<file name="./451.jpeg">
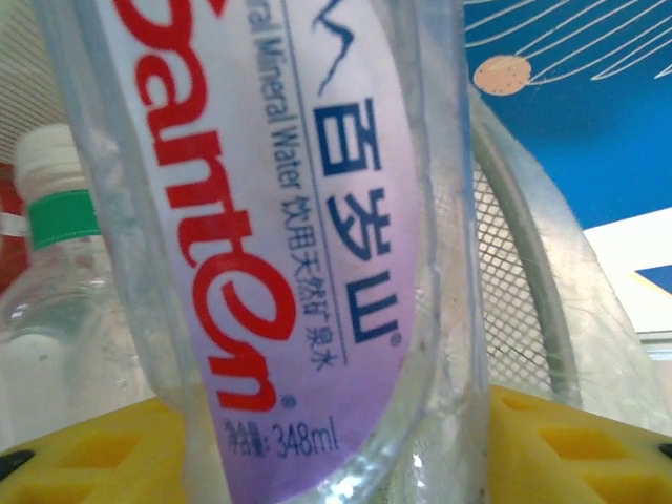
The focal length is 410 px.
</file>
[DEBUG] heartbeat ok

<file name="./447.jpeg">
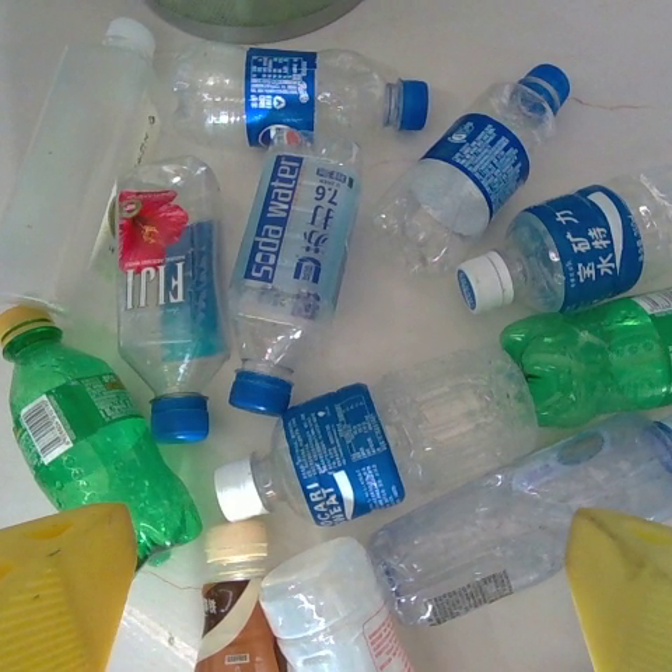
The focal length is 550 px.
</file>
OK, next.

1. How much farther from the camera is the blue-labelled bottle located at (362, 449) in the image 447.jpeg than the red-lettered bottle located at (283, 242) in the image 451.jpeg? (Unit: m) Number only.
0.202
